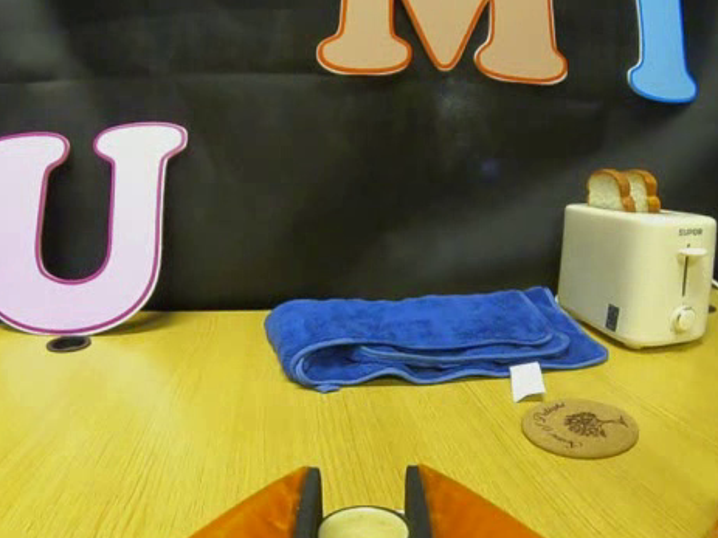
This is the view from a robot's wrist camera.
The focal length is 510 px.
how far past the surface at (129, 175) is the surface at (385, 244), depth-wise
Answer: ~9.0 cm
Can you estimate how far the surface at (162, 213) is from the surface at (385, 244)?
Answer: ~29.5 cm
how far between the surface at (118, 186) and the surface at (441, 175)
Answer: ~41.7 cm
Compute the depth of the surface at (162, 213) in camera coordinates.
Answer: ~58.8 cm
